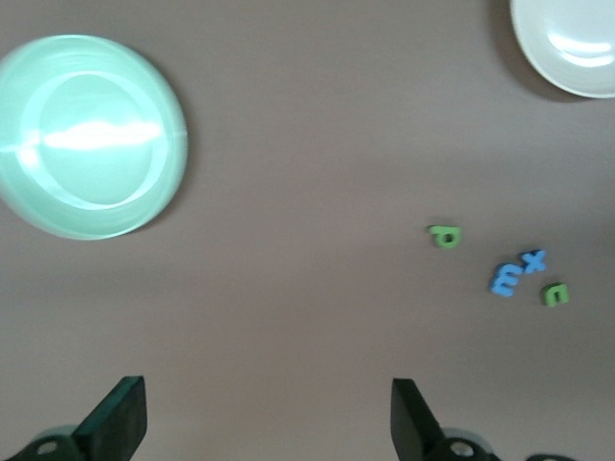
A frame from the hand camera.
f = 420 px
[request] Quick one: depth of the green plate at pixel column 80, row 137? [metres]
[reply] About 0.436 metres
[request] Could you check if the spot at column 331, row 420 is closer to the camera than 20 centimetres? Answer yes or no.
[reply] No
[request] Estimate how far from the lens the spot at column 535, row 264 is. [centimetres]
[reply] About 48.2 centimetres
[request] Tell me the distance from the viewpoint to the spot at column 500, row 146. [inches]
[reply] About 18.2 inches
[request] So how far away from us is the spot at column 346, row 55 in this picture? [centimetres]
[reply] About 43.6 centimetres
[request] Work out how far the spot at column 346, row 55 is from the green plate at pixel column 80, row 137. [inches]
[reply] About 11.4 inches
